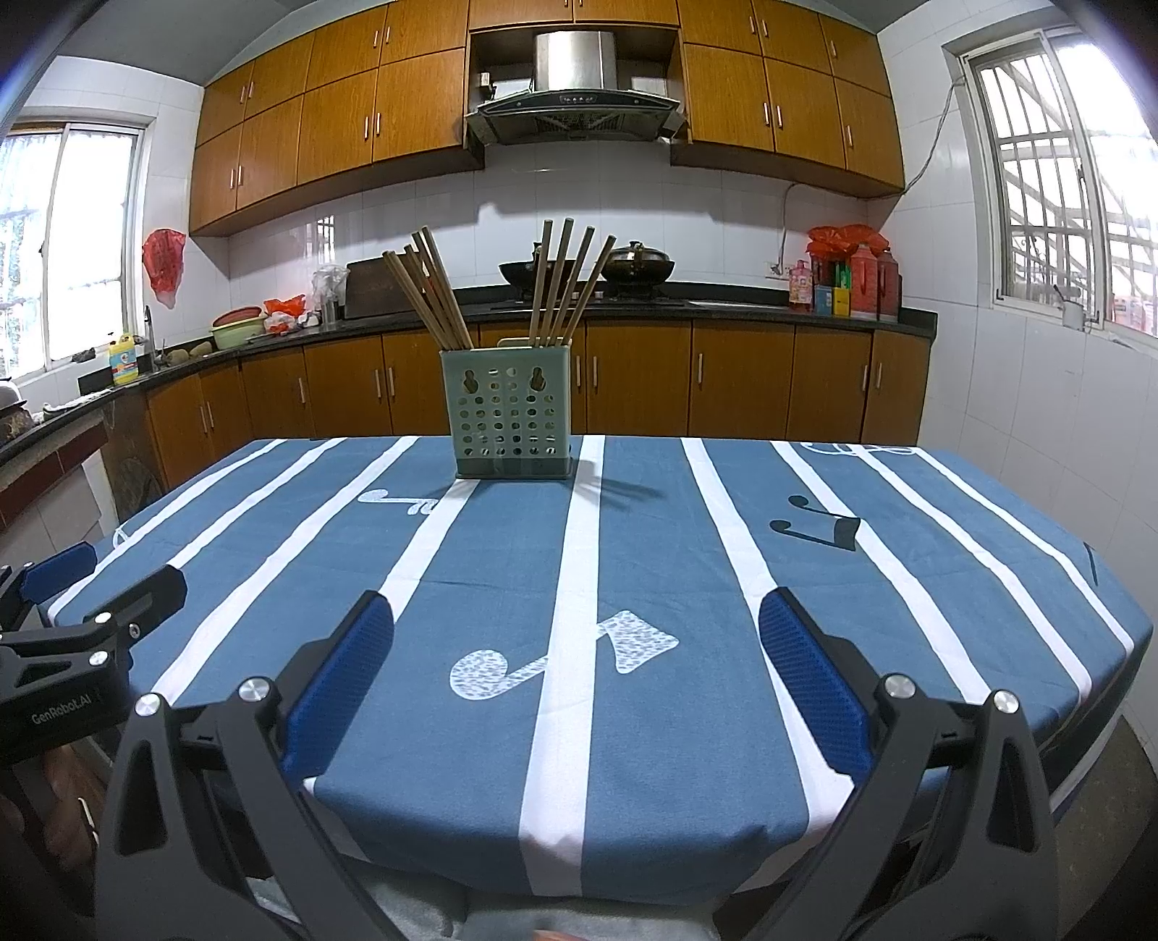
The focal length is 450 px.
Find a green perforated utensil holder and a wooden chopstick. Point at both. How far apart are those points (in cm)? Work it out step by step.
Green perforated utensil holder: pixel (508, 397), depth ~ 44.9 cm
Wooden chopstick: pixel (588, 289), depth ~ 39.4 cm
Gap across the image ~ 12.5 cm
Depth gap = 44.9 - 39.4 = 5.5 cm
Straight-line distance = sqrt(gap across the image**2 + depth gap**2) = sqrt(12.5**2 + 5.5**2) = 13.7 cm
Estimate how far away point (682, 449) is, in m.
0.567
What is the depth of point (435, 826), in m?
0.142
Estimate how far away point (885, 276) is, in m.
1.567
